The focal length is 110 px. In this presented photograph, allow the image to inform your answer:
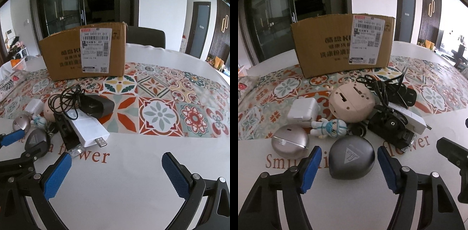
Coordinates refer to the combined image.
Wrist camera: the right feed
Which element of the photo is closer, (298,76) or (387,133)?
(387,133)

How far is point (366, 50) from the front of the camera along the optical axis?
22.5 centimetres

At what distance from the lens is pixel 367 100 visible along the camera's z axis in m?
0.157

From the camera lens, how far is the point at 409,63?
12.90 inches

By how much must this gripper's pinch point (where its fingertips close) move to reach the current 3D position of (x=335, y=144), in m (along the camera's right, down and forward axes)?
(-0.015, -0.007, -0.007)

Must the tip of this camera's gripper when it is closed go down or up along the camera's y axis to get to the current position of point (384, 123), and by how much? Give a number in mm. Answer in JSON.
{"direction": "up", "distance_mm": 29}

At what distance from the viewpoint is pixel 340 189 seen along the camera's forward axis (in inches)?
4.41

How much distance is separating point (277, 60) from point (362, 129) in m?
0.567

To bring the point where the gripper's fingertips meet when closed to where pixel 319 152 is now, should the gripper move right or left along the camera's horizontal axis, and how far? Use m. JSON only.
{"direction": "left", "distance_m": 0.031}

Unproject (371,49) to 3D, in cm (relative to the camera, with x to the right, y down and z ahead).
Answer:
(4.4, -15.7, 22.4)

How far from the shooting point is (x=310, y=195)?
104mm

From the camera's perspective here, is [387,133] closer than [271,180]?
No

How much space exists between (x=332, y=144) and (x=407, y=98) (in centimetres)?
13.2

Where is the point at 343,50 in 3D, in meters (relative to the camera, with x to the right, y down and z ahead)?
(-0.020, -0.147, 0.216)

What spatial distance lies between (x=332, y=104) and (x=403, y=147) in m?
0.119

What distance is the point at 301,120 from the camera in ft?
0.488

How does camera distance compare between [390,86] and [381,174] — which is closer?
[381,174]

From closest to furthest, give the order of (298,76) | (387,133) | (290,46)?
1. (387,133)
2. (298,76)
3. (290,46)

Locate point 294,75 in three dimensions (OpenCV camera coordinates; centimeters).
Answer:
(-17.4, -12.0, 27.6)

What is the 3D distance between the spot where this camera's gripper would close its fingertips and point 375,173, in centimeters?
4.9

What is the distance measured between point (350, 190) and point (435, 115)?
213 millimetres

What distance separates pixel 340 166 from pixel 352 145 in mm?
26

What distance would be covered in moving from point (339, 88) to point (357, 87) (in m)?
0.029

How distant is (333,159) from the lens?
109 millimetres

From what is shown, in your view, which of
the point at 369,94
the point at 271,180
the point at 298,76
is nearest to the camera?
the point at 271,180

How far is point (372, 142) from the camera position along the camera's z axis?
0.151 m

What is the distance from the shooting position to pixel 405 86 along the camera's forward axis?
0.150 m
